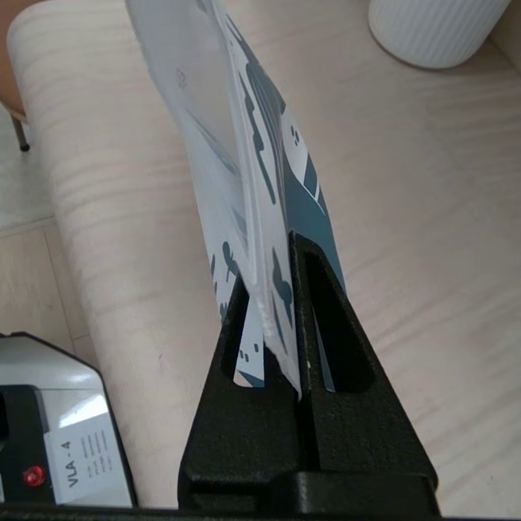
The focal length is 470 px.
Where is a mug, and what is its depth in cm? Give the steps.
Position in the image: (430, 29)
Edge pixels: (373, 34), (488, 34)
Size in the image = 488 − 373 = 115 px
Real size ≈ 8.1 cm
Depth = focal length × real size ÷ size in the image = 470 × 8.1 ÷ 115 = 33.1 cm
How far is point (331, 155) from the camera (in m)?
0.31
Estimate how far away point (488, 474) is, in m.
0.23
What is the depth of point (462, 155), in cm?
32.3
